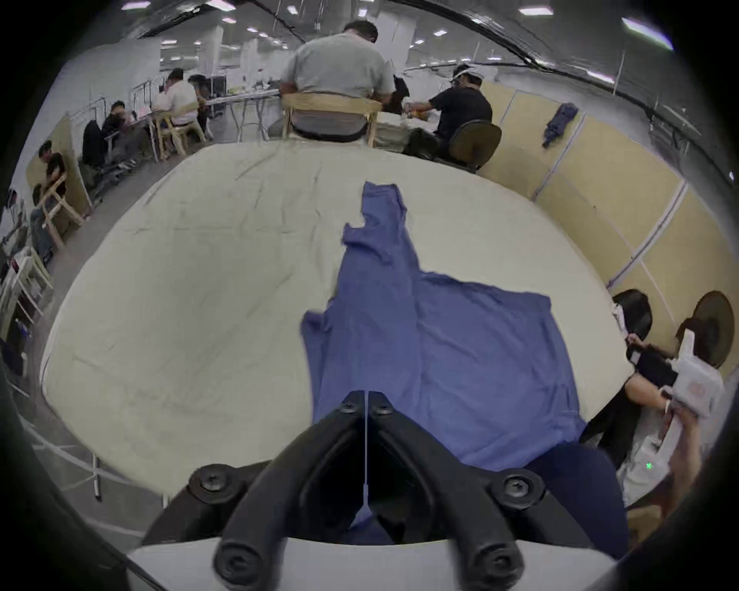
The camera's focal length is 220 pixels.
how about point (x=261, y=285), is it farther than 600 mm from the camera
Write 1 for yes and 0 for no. 0
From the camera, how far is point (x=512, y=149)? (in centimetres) 155.8 cm
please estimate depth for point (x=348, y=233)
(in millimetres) 432 mm
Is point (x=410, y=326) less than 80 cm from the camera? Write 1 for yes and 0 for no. 1
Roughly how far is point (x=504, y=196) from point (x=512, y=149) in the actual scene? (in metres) 1.383 m
